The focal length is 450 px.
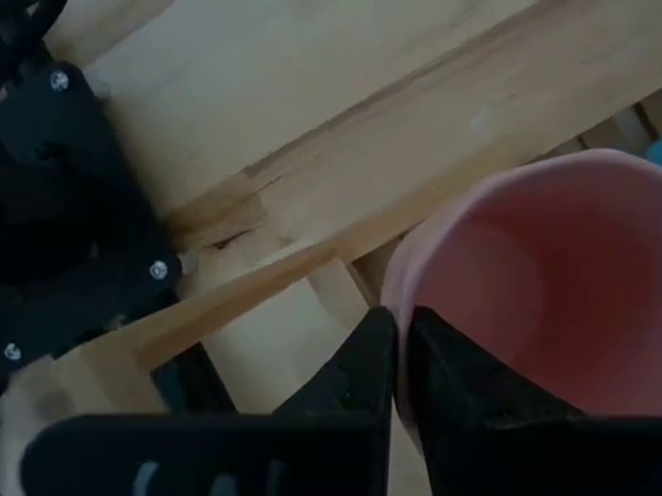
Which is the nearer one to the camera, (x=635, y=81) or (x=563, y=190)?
(x=563, y=190)

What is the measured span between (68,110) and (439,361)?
0.234m

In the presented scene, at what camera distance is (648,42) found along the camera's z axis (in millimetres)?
182

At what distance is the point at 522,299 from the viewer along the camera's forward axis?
0.168m

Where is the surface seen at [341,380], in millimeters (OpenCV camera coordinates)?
(2, 20, 67)

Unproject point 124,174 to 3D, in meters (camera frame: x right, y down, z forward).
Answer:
(-0.103, -0.037, 0.232)

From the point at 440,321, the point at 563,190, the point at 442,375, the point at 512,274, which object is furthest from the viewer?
the point at 512,274

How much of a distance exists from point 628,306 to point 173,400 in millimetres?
215

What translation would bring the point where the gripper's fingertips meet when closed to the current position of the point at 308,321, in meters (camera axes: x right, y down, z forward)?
(-0.030, 0.019, 0.128)

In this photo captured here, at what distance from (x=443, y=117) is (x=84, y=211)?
184 millimetres

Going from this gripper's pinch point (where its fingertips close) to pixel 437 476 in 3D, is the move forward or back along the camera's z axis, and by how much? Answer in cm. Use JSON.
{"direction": "back", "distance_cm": 3.1}

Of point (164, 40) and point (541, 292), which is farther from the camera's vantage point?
point (164, 40)

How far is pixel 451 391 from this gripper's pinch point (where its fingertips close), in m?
0.040

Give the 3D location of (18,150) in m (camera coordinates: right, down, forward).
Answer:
(-0.158, -0.049, 0.238)

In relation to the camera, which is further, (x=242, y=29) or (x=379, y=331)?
(x=242, y=29)

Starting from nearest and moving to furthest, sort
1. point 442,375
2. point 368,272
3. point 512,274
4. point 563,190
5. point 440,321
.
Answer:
1. point 442,375
2. point 440,321
3. point 563,190
4. point 512,274
5. point 368,272

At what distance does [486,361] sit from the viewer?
0.073 m

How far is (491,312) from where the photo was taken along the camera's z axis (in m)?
0.169

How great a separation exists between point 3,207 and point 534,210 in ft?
0.704

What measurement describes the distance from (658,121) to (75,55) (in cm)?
29.5

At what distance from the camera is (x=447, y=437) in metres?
0.071

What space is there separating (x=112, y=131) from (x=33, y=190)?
46 mm

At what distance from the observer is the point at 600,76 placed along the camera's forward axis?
189mm

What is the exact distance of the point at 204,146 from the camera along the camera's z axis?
0.790 feet

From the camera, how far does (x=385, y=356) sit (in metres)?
0.077

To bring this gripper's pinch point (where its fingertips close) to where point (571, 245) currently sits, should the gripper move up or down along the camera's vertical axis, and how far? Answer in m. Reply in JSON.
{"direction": "up", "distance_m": 0.021}

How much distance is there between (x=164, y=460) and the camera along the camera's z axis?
36mm
